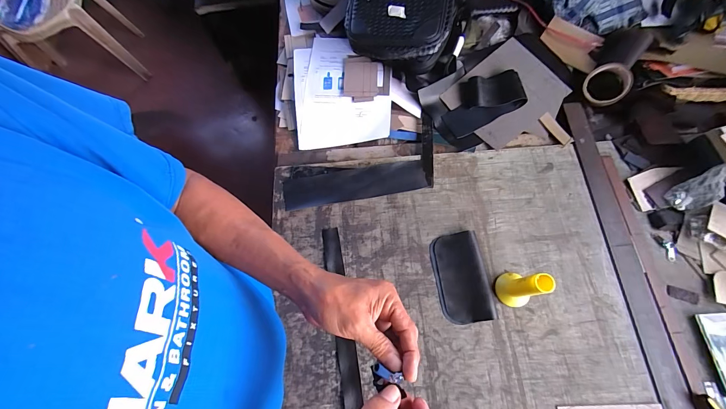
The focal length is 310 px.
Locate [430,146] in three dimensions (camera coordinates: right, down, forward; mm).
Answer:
(154, -133, 717)

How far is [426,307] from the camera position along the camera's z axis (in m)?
0.583

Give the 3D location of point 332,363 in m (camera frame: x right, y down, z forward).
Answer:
(-0.055, 0.283, 0.555)

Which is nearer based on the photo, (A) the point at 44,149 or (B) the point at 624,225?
(A) the point at 44,149

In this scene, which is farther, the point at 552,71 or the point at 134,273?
the point at 552,71

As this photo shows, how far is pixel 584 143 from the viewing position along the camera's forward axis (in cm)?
70.5

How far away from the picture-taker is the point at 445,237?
62.5 cm

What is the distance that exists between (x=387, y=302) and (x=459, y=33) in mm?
720

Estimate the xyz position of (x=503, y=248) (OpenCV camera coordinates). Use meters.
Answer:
(0.278, 0.087, 0.617)

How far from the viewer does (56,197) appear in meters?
0.205

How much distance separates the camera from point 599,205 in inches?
25.85

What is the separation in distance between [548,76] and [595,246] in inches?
16.19

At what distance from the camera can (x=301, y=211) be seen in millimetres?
661

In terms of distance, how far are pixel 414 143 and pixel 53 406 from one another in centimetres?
68.0

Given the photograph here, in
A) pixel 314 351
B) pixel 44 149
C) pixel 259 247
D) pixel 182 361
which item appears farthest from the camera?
pixel 314 351

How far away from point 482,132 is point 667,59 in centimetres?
48.1

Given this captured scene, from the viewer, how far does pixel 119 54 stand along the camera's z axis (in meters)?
1.799

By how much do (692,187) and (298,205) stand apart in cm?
80.4

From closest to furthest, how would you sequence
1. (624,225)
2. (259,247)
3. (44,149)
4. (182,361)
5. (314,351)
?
(44,149) → (182,361) → (259,247) → (314,351) → (624,225)

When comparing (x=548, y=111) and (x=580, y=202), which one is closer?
(x=580, y=202)

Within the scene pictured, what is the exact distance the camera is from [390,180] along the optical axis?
2.224 feet

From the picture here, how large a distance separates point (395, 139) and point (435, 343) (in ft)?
1.452

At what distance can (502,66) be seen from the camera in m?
0.755
